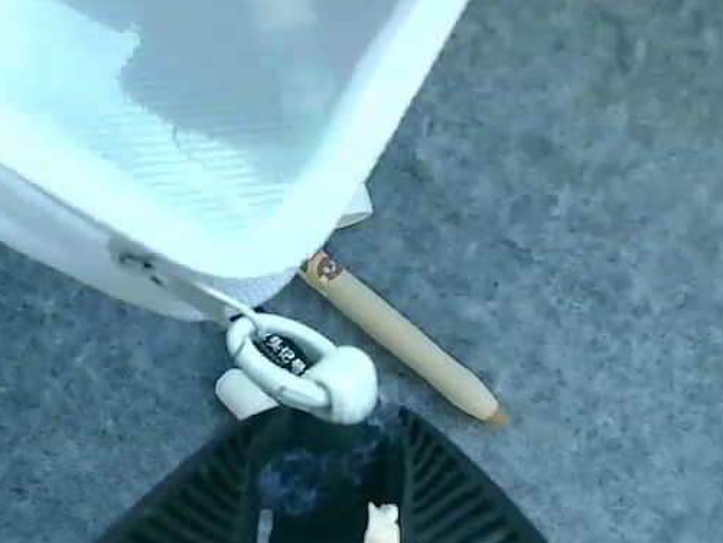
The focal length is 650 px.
[request] What's the distance from my viewpoint to pixel (712, 145)?
[reply] 8.2 in
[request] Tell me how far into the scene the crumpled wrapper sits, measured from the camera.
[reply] I can't spot any crumpled wrapper.
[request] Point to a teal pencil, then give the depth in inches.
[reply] I don't see a teal pencil.
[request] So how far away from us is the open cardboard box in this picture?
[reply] There isn't an open cardboard box in this view.
